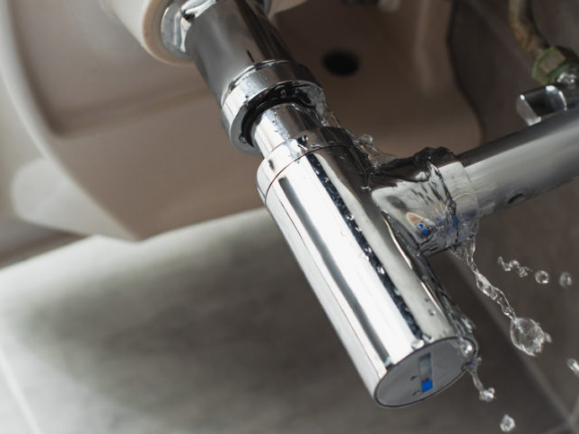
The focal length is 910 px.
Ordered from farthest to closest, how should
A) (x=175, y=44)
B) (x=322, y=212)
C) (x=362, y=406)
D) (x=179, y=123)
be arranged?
(x=362, y=406) > (x=179, y=123) > (x=175, y=44) > (x=322, y=212)

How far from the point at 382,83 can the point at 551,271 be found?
0.67ft

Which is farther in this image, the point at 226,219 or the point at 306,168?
the point at 226,219

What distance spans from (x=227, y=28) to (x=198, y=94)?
15cm

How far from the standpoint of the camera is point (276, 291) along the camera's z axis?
88cm

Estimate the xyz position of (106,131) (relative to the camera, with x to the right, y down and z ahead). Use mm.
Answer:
(-123, -57, 612)

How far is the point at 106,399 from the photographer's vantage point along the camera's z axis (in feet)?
2.69

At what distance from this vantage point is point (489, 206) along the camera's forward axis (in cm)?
44

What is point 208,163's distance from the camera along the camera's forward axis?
0.68 meters

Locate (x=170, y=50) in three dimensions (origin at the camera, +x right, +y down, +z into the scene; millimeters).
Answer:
(-70, -97, 532)

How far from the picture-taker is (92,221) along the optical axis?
2.20 feet

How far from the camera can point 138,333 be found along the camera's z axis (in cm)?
86

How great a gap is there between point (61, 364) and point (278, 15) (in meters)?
0.37

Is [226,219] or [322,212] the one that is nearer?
[322,212]

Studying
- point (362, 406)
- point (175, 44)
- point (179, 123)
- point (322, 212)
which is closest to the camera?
point (322, 212)

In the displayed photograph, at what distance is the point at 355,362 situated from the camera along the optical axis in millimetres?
399

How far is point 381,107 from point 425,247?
325 millimetres

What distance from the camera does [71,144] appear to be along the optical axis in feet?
1.97

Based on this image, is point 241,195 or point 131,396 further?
point 131,396

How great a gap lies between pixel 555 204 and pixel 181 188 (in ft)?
0.94

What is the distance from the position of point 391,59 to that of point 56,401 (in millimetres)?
423

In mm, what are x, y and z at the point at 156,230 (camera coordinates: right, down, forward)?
(-101, 11, 697)

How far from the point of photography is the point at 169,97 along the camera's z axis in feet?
2.06
